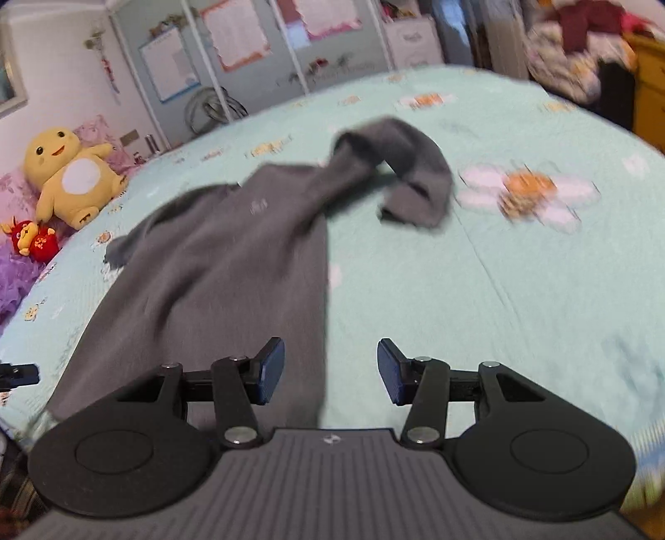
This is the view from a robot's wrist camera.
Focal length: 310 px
Distance from pixel x=596, y=247 to the sweater at pixel x=233, y=266?
A) 0.172 m
B) 0.371 m
C) 0.080 m
B) 0.371 m
What's the z-distance of the sweater at pixel x=233, y=266 from the camera?
A) 0.332 m
B) 0.161 m
C) 0.683 m
A) 0.332 m
How far into the scene is pixel x=596, y=247, counting from the camera?
A) 0.336 m
B) 0.207 m
C) 0.547 m
D) 0.891 m
B) 0.207 m
i need the depth for pixel x=583, y=189
A) 0.266 m
B) 0.143 m
A) 0.266 m
Estimate depth: pixel x=431, y=115.
A) 0.831 m
B) 0.589 m
C) 0.296 m
D) 0.418 m
B) 0.589 m
